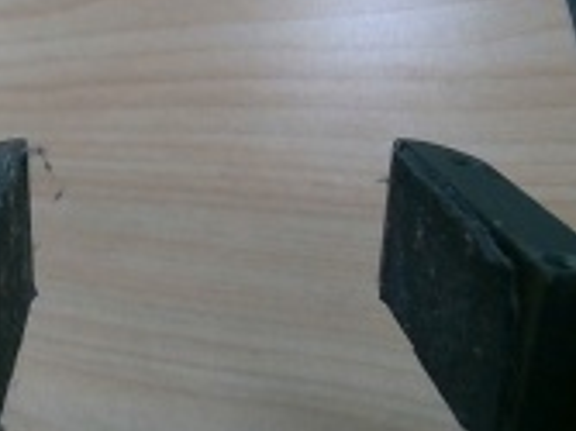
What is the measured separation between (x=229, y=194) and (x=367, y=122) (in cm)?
3.6

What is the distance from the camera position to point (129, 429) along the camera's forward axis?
123mm

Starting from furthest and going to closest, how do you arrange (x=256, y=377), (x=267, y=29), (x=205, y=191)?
(x=267, y=29) > (x=205, y=191) > (x=256, y=377)

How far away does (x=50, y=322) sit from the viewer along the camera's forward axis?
13.4 centimetres

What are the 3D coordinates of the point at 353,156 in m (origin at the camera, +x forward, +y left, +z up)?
(0.162, -0.013, 0.013)

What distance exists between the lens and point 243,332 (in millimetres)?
135

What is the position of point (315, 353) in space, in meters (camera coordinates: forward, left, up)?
(0.133, -0.004, -0.023)

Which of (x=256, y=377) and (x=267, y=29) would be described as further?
(x=267, y=29)

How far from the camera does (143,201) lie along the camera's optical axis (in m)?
0.152

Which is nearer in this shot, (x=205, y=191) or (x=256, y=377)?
(x=256, y=377)

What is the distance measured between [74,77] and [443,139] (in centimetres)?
8.6

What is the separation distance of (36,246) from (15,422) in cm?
3.6

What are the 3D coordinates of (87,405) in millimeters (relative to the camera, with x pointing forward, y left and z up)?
(125, 34, -32)

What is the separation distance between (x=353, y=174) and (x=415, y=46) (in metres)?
0.044

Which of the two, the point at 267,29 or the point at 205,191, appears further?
the point at 267,29

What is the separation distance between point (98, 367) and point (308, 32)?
100mm

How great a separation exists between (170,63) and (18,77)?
0.037 metres

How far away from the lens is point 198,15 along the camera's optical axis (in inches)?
7.52

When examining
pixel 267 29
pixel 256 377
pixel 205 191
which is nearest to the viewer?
pixel 256 377

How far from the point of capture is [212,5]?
0.194 metres

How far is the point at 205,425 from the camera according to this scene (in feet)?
0.407

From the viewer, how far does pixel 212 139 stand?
0.536ft

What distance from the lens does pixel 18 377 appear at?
0.417 ft
